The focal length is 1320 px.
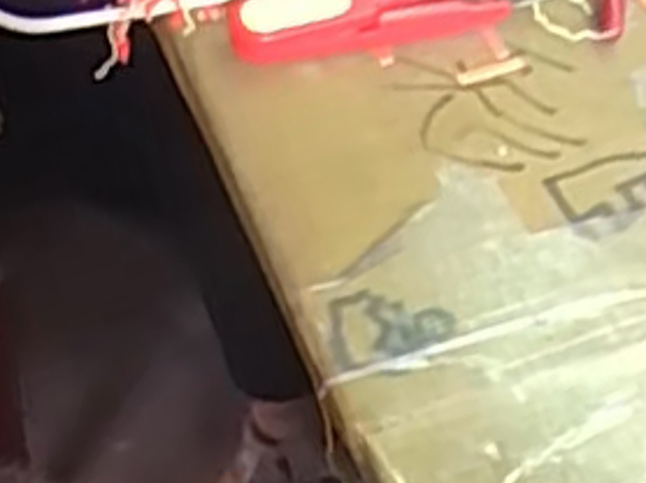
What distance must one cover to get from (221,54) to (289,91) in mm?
27

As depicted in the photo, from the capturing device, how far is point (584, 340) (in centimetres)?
33.6

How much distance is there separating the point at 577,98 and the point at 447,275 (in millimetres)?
79

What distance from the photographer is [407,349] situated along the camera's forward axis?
333 mm

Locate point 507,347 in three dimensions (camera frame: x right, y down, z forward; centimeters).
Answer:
(4.7, 2.7, 33.4)

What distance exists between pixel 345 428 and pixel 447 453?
0.084ft

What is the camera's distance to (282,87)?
38.9 centimetres

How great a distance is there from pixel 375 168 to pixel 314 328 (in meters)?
0.054

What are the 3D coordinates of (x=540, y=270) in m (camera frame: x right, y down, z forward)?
(0.058, 0.008, 0.349)

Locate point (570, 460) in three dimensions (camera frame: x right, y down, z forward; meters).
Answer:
(0.059, 0.052, 0.316)

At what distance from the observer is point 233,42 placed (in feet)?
1.301

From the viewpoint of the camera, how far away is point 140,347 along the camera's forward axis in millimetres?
1232

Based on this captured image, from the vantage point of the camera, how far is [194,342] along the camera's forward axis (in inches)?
48.59

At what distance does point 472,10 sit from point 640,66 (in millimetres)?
54

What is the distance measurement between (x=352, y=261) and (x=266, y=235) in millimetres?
25

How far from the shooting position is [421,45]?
395 mm

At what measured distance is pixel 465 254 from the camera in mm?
350

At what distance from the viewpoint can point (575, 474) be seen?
31.4cm
